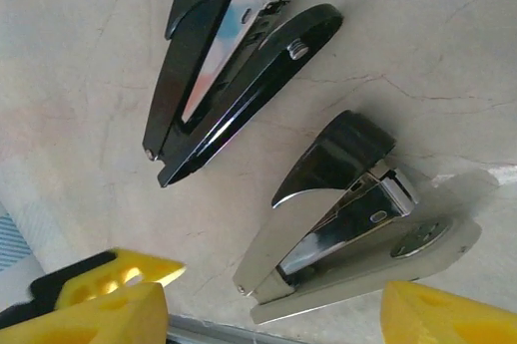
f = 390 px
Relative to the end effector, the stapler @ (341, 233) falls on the right.
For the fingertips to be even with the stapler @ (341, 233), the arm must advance 76 millimeters.
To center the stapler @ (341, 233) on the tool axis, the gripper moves 33 millimeters to the right and 38 millimeters down.
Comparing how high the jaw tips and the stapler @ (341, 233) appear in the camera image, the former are lower.
